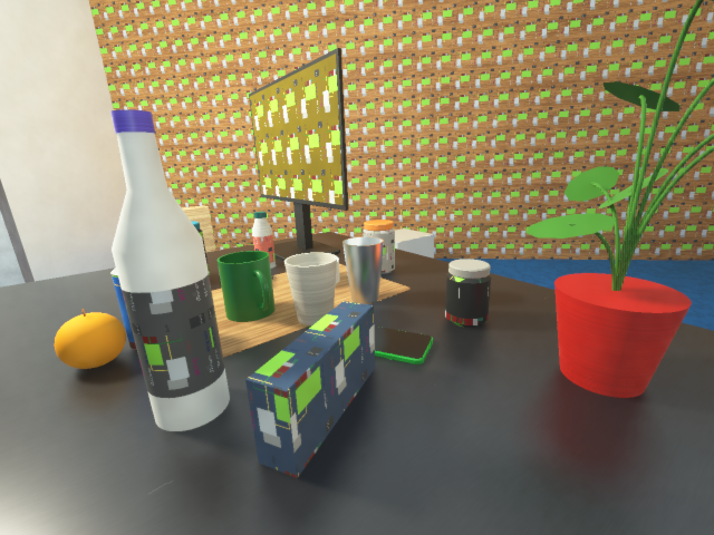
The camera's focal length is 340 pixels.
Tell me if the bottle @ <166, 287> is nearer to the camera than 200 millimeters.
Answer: Nope
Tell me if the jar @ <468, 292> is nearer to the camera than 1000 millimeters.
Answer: Yep
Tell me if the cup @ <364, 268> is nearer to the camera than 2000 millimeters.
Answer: Yep
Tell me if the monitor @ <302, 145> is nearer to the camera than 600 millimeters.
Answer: Nope
